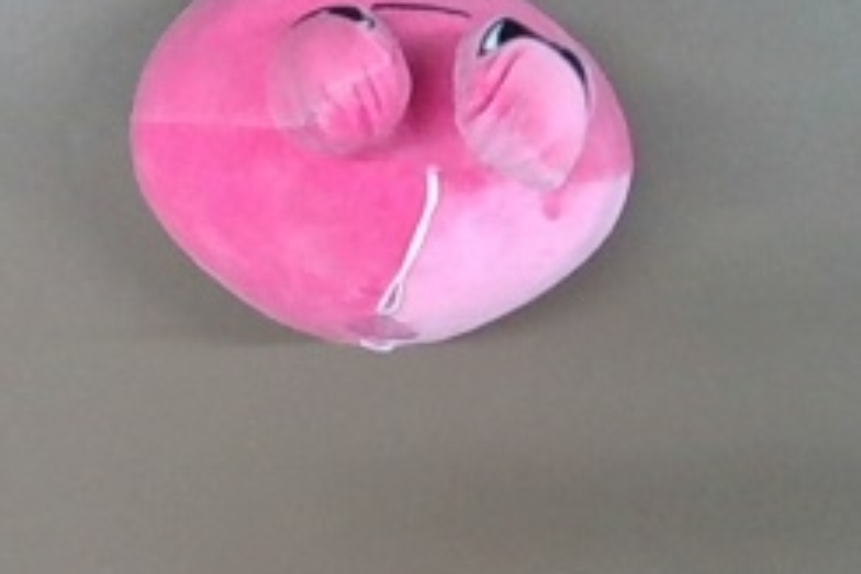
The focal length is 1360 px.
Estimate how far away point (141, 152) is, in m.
0.529
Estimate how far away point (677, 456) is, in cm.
62.4
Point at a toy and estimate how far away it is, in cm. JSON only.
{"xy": [372, 134], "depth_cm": 43.3}
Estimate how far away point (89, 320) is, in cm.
62.1
